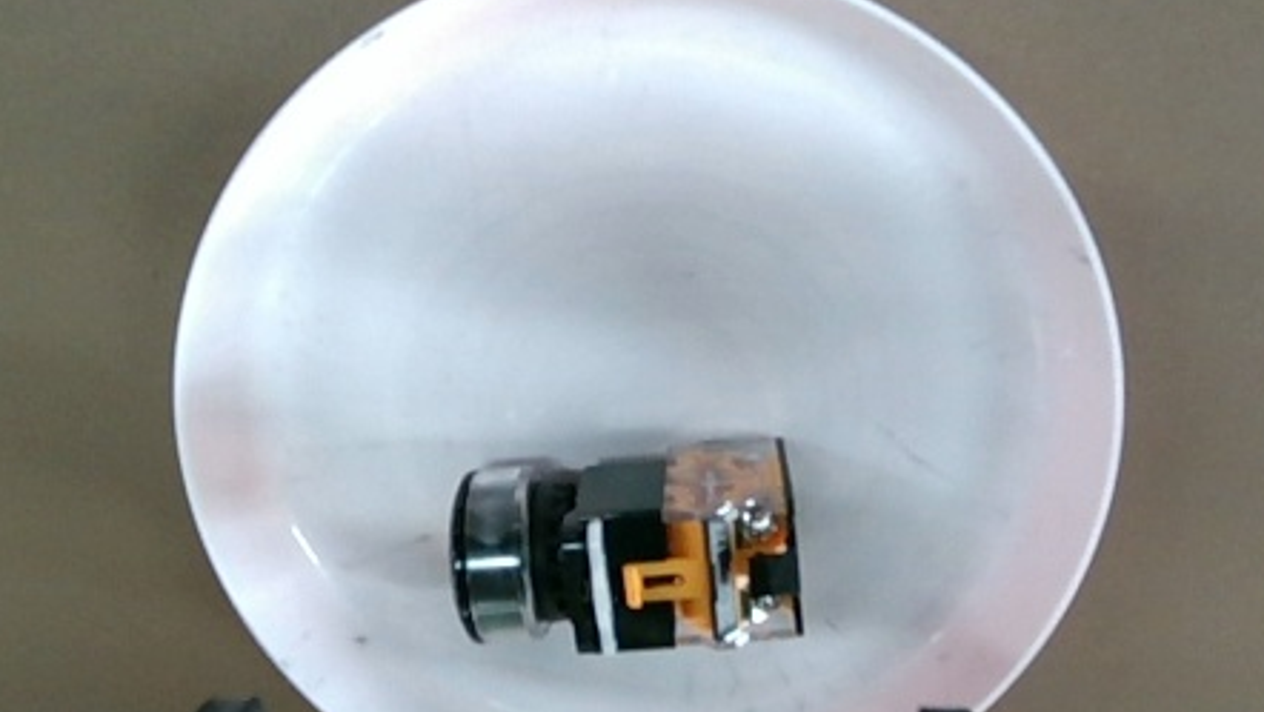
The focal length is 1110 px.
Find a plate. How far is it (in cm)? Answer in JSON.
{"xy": [642, 187], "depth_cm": 22.0}
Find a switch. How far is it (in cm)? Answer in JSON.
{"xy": [633, 556], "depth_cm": 20.5}
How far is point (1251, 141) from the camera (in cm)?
22.0
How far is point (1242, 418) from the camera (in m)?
0.236
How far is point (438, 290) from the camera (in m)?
0.226
